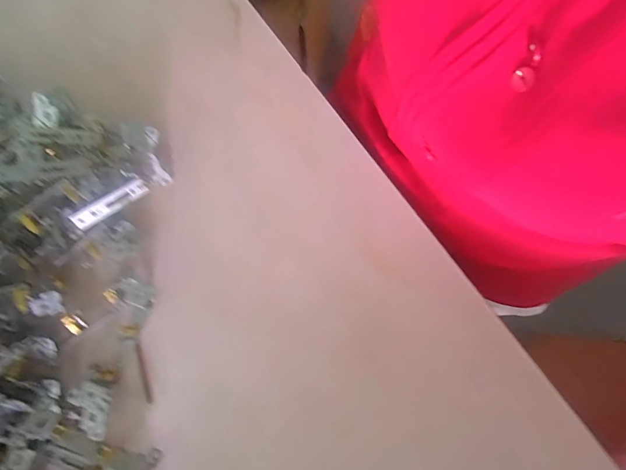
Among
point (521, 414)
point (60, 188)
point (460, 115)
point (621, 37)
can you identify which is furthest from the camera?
point (521, 414)

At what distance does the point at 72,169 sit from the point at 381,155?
0.276 metres

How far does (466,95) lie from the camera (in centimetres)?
20.8

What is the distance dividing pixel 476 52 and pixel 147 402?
35.0 cm

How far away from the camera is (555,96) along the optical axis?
0.585 feet

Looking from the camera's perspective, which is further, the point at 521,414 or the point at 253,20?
the point at 521,414

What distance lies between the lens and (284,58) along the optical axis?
374 millimetres

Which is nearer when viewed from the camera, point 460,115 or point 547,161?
point 547,161

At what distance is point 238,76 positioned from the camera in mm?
372

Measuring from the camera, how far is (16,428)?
27.6cm

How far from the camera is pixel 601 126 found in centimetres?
16.8

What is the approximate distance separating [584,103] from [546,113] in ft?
0.053

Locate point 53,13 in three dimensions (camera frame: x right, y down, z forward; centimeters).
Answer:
(-35.5, -30.2, 49.1)

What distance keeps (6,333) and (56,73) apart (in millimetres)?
289

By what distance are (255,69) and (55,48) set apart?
35.2cm

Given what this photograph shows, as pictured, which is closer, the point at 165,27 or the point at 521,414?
the point at 521,414

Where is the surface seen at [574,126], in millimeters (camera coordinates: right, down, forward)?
(127, -53, 175)

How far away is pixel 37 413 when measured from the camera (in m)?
0.281

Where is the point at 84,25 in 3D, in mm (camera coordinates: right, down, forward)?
(-331, -302, 520)

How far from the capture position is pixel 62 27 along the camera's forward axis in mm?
507

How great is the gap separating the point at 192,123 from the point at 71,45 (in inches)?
12.72

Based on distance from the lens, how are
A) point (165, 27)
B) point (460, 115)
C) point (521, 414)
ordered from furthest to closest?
point (165, 27) → point (521, 414) → point (460, 115)

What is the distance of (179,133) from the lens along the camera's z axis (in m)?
0.361
